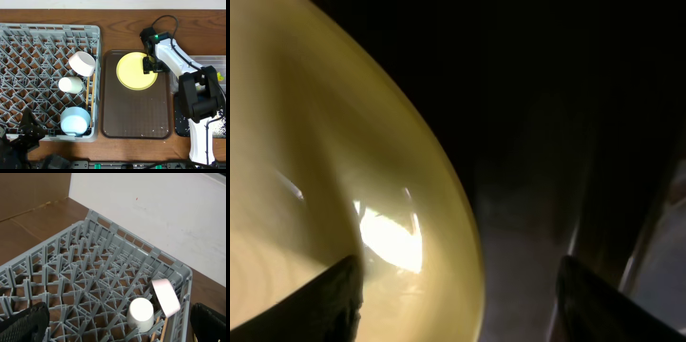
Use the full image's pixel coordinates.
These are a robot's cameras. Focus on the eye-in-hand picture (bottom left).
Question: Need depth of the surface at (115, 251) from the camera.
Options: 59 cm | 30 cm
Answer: 59 cm

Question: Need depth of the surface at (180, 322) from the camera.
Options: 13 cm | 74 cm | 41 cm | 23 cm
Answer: 41 cm

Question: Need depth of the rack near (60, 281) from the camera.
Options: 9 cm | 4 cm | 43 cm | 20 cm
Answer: 43 cm

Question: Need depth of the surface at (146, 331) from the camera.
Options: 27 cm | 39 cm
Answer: 39 cm

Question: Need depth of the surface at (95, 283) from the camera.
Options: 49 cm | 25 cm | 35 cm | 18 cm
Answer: 49 cm

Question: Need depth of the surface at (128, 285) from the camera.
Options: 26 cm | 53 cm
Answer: 53 cm

